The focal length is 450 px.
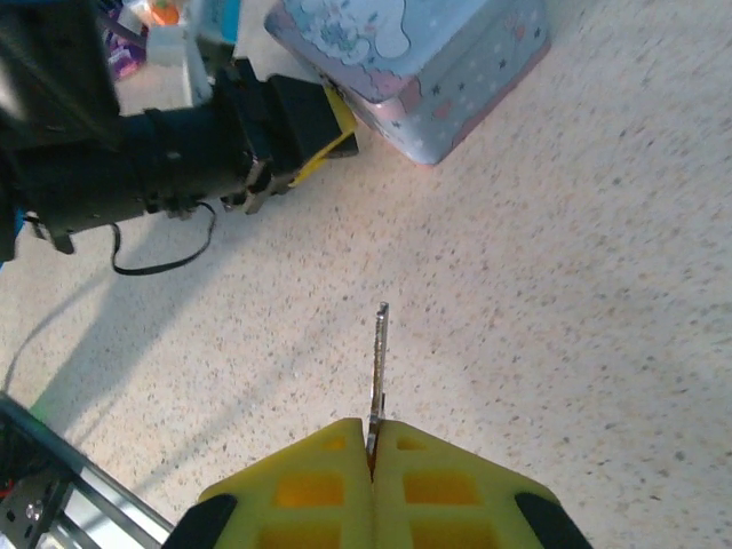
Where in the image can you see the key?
(378,356)

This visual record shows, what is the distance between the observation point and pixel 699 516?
0.187 meters

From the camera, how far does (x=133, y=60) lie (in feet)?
1.899

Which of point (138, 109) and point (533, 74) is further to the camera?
point (138, 109)

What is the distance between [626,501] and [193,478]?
27.4 centimetres

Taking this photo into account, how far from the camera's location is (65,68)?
0.181 m

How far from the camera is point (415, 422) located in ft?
0.847

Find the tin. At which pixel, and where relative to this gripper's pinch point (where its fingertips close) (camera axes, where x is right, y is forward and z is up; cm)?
(452,86), offset (4.9, 17.3, 15.0)

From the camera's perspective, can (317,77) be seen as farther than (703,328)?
Yes

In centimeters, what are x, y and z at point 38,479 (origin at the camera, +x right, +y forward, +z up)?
(-28.8, 38.8, -17.6)

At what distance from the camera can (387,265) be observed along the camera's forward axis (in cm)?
30.5

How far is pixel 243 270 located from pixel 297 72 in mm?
203

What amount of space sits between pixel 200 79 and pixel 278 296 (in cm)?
15.7

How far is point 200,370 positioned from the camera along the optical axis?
35.5cm

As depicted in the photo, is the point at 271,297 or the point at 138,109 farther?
the point at 138,109

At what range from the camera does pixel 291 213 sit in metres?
0.366

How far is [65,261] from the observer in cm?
51.9

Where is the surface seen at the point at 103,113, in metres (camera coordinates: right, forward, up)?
(-0.121, 0.203, 0.076)

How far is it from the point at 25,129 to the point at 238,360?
0.660ft
